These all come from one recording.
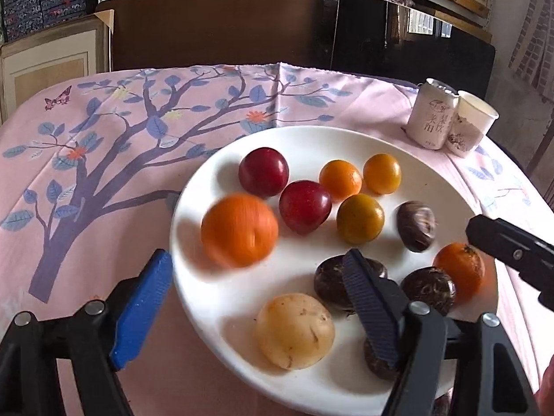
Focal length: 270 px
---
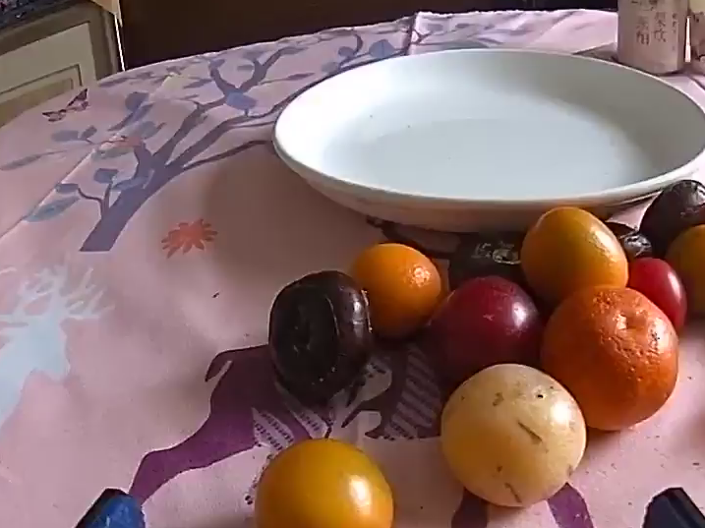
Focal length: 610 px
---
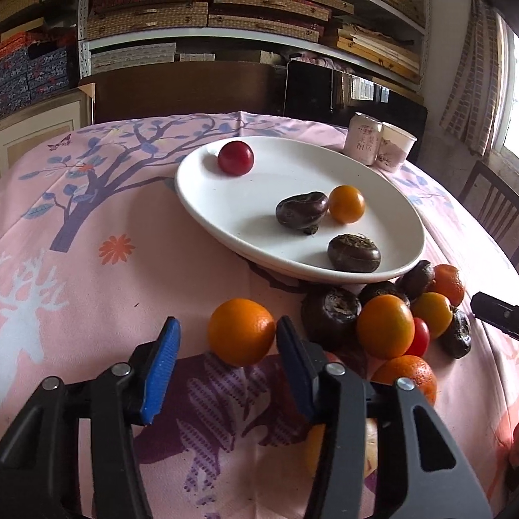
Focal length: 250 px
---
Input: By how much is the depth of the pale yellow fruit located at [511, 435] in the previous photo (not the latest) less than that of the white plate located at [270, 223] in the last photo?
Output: 0.053 m
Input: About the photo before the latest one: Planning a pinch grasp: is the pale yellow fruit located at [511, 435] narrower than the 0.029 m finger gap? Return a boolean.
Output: False
